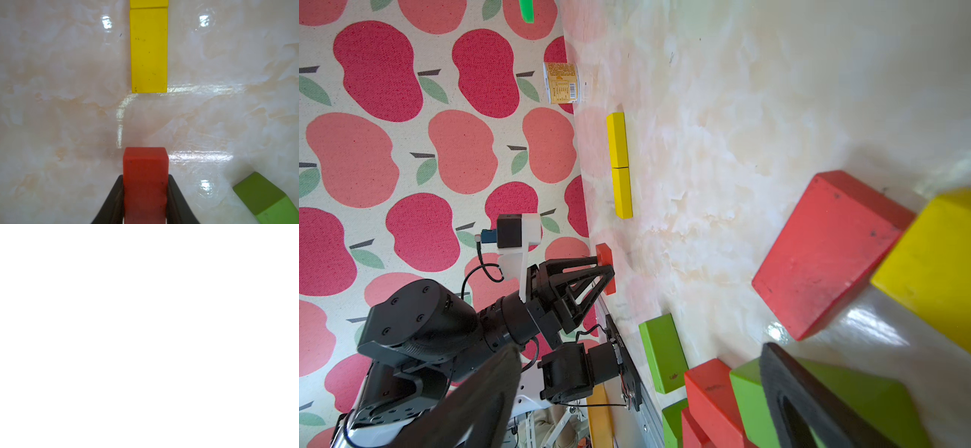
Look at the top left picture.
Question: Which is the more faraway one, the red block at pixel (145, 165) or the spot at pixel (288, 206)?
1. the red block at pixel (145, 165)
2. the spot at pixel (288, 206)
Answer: 2. the spot at pixel (288, 206)

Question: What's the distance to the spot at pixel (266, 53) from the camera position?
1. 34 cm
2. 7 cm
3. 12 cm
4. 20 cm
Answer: 3. 12 cm

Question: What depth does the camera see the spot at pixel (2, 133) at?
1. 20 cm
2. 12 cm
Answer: 2. 12 cm

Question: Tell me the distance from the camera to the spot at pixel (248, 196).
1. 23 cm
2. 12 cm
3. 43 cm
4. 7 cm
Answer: 2. 12 cm

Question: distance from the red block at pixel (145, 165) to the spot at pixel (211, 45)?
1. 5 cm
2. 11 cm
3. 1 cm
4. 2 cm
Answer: 2. 11 cm

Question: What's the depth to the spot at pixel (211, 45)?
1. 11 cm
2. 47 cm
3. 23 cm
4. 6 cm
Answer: 1. 11 cm

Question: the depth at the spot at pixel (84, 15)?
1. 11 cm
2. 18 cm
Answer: 1. 11 cm

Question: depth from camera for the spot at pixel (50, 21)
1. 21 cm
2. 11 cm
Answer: 2. 11 cm

